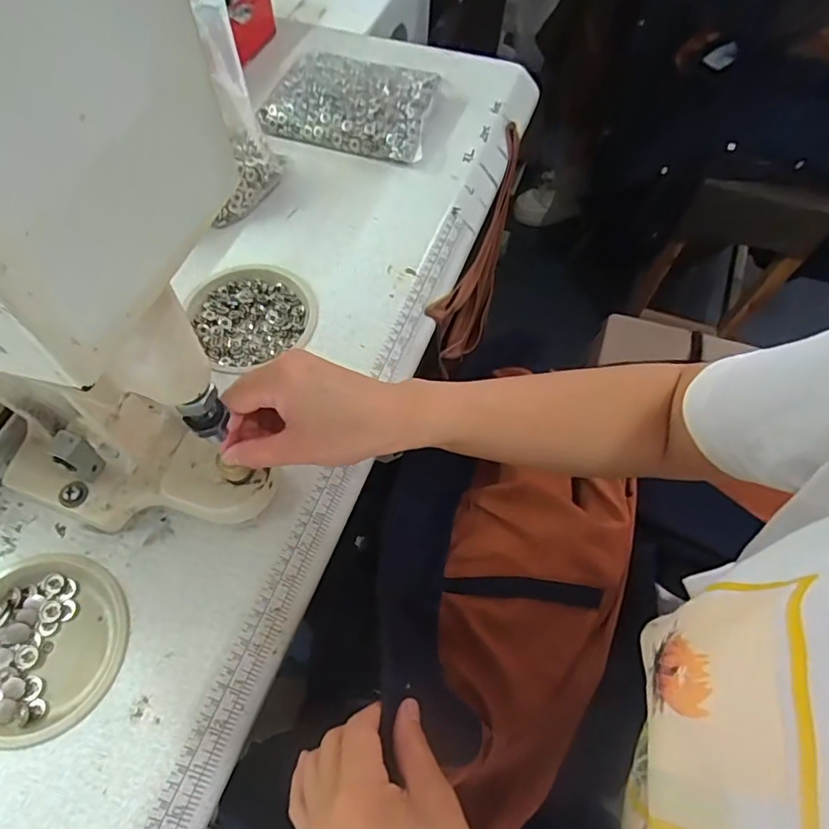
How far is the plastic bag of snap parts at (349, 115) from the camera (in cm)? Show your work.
Opposite edges: (259, 107), (423, 139)
Physical span ~ 17.8 cm
Span in pixels = sqrt((423 - 259)**2 + (139 - 107)**2) = 167 px
Focal length ~ 530 px
Distance = focal length * physical span / span in pixels = 530 * 17.8 / 167 = 56.5 cm
